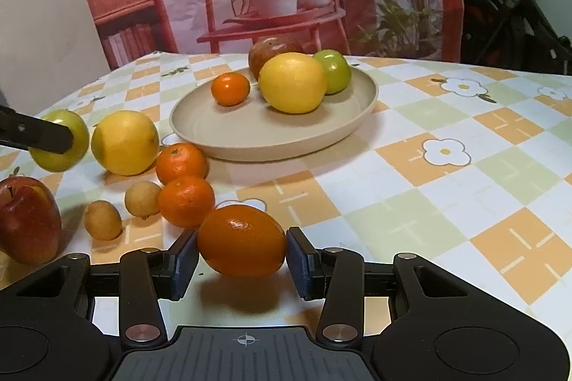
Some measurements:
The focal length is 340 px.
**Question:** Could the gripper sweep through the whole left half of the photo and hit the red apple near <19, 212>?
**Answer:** yes

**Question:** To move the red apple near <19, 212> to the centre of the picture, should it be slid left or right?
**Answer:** right

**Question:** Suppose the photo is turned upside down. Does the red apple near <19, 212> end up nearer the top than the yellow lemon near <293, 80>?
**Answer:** yes

